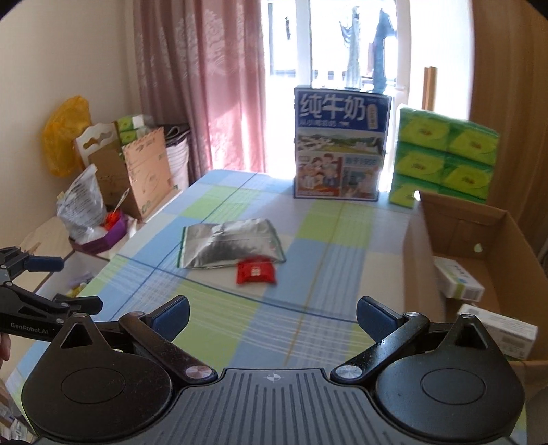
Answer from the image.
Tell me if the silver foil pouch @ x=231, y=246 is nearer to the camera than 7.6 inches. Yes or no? no
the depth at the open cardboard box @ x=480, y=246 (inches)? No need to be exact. 16
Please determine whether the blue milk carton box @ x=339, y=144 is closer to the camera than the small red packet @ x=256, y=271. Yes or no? no
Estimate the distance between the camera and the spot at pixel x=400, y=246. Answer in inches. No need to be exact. 19
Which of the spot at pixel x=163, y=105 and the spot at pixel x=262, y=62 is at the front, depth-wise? spot at pixel x=262, y=62
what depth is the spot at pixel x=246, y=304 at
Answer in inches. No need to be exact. 15
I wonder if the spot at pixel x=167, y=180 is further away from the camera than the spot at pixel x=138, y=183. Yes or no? yes
